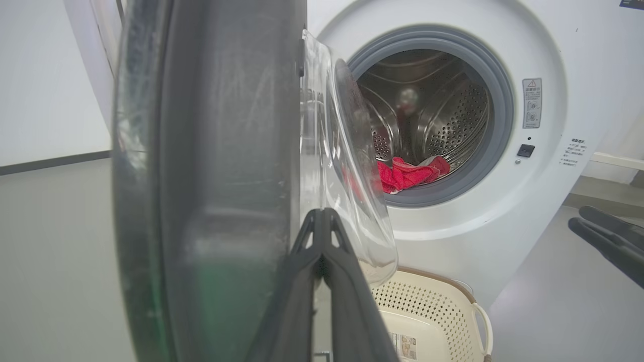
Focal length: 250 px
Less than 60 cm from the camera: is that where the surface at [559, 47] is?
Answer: yes
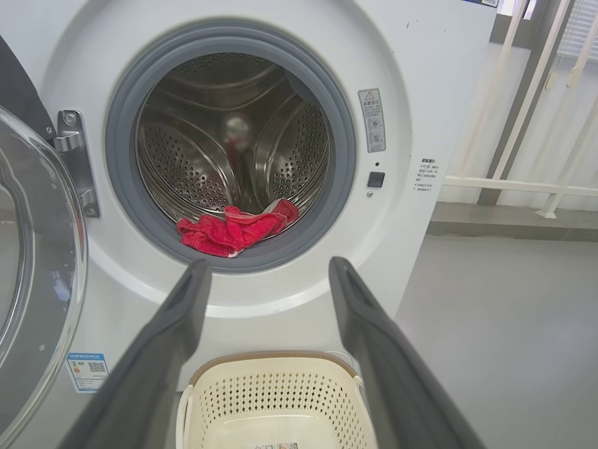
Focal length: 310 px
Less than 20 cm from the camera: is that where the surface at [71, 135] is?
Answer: no
